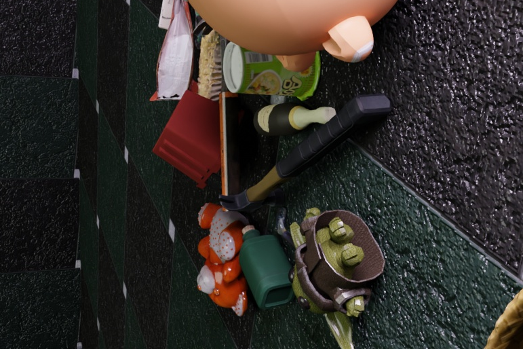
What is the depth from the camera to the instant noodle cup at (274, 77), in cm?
84.2
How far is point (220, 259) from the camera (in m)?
1.033
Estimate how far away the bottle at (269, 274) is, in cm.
95.4
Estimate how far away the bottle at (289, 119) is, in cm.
84.4
